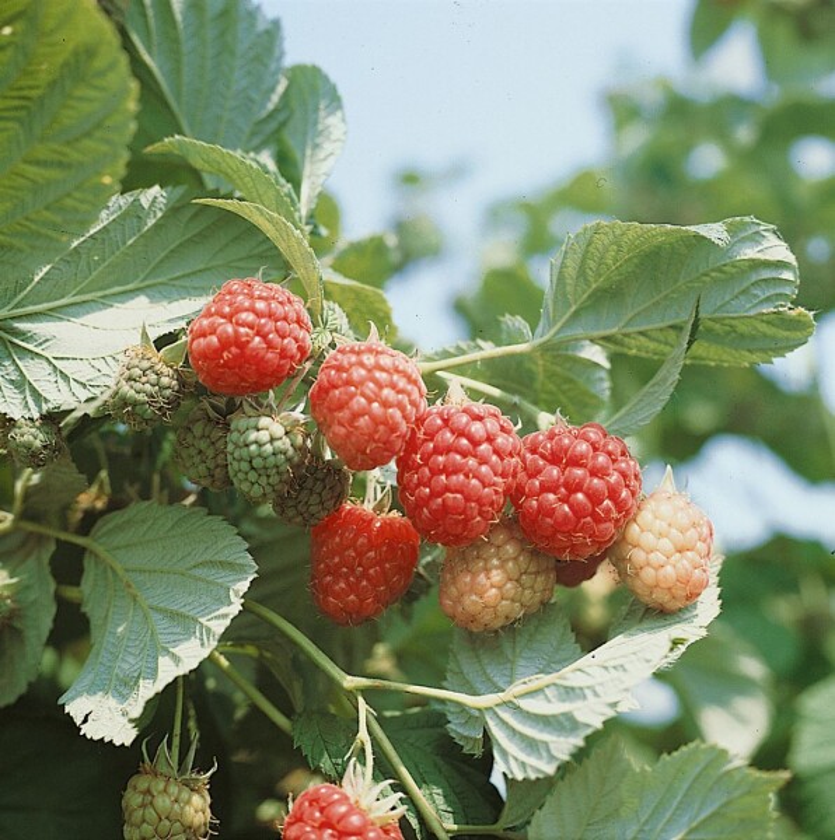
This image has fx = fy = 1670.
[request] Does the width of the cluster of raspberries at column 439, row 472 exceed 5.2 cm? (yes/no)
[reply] no
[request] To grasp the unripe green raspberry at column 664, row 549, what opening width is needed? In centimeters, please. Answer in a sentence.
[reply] The unripe green raspberry at column 664, row 549 is approximately 1.5 cm in width.
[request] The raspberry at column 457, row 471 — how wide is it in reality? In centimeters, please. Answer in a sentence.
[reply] To fit around the raspberry at column 457, row 471, the fingers should spread 1.7 cm.
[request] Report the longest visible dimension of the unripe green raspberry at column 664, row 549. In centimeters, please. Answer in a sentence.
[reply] Measured along its longest side, the unripe green raspberry at column 664, row 549 is about 2.2 cm.
